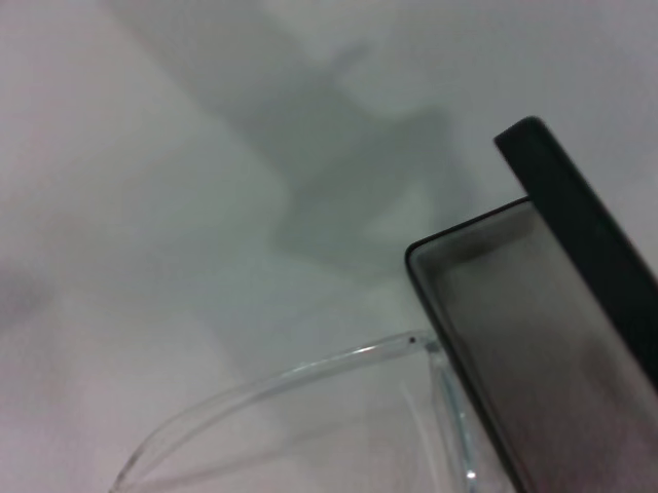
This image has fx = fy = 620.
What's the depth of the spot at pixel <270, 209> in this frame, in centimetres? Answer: Somewhere near 28.3 cm.
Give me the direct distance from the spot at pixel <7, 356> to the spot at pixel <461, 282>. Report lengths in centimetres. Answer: Straight line: 19.5 cm.
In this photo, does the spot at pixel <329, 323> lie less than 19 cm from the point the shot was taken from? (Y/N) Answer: N.
